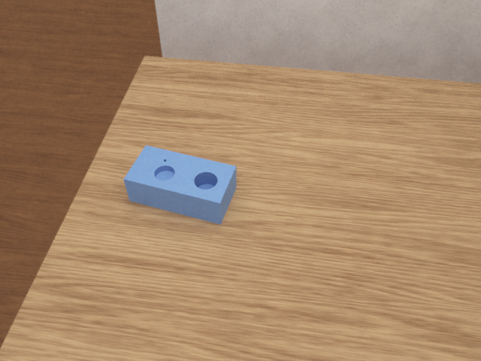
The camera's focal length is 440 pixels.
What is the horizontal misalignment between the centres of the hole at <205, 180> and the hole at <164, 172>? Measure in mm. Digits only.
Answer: 62
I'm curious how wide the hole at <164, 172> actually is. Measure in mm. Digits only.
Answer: 29
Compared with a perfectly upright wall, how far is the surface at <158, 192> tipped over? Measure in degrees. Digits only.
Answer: 1
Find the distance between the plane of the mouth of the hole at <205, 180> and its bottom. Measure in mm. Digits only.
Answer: 26
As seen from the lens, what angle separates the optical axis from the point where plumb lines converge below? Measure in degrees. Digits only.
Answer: 42
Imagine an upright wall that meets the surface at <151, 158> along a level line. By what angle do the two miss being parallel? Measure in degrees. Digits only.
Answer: 90
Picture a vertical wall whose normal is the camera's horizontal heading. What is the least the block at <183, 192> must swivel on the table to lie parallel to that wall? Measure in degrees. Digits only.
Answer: 17
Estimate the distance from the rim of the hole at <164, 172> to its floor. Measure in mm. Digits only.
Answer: 11
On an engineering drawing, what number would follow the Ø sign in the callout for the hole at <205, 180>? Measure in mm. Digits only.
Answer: 33
